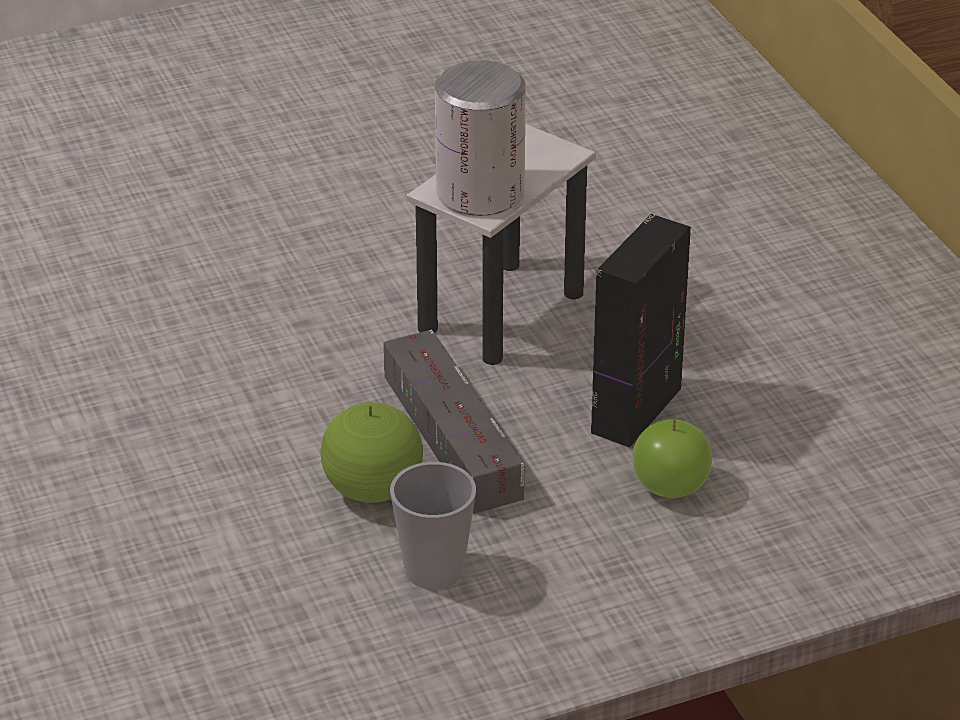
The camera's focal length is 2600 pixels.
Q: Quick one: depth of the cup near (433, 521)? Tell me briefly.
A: The z-distance from the camera to the cup near (433, 521) is 1.95 meters.
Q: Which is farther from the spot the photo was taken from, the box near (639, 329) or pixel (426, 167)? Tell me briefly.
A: Of the box near (639, 329) and pixel (426, 167), the one farther from the camera is pixel (426, 167).
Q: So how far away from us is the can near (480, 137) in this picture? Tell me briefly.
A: From where the picture was taken, the can near (480, 137) is about 2.10 meters away.
